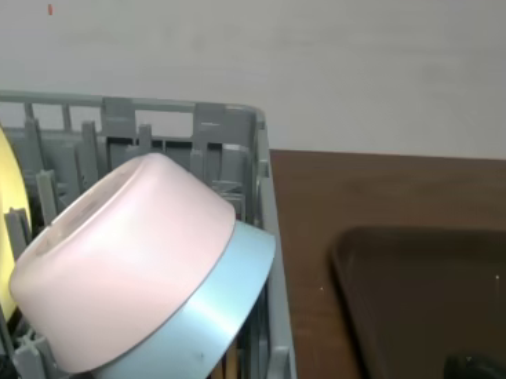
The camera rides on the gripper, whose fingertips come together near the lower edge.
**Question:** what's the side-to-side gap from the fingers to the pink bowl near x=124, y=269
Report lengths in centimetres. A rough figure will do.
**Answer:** left 4 cm

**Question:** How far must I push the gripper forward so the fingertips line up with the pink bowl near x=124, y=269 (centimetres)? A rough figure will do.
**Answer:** ~8 cm

